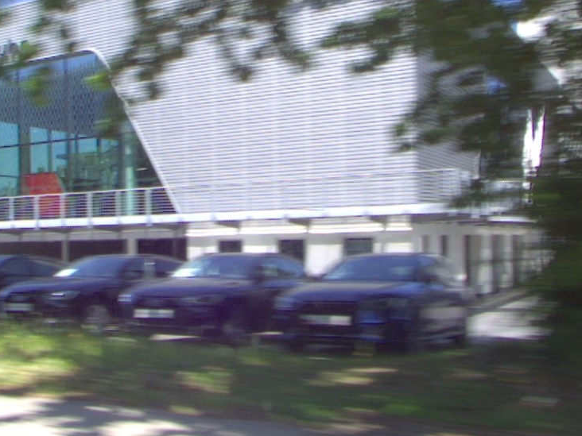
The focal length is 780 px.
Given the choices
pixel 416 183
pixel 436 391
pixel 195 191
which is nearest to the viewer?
pixel 436 391

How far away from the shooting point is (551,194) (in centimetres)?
672

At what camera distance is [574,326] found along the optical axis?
6.73m

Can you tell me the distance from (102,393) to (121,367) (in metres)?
0.79

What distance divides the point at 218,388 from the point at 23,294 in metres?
6.64

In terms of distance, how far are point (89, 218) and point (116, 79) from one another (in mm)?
21068

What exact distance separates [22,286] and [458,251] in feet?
71.3

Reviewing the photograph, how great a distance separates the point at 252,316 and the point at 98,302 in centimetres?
273

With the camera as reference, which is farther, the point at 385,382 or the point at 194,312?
the point at 194,312

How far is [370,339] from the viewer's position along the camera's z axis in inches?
365

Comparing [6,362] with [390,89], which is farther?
[390,89]

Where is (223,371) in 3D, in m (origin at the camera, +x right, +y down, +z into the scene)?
(-0.66, 1.40, 7.34)

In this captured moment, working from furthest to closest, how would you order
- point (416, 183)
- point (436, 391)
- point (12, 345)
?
point (416, 183)
point (12, 345)
point (436, 391)

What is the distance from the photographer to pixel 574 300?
6.84m

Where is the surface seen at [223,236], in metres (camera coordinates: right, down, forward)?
(-2.53, 0.66, 28.83)

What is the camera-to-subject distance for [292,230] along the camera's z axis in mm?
27673

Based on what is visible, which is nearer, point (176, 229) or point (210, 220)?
point (210, 220)

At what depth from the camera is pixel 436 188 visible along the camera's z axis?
27.8 meters

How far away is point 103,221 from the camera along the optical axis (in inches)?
1140

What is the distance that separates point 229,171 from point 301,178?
113 inches

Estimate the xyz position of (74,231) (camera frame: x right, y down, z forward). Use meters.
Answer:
(-9.10, 0.53, 31.94)

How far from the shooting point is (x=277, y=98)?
27.7m

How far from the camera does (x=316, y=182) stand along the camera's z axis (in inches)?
1066
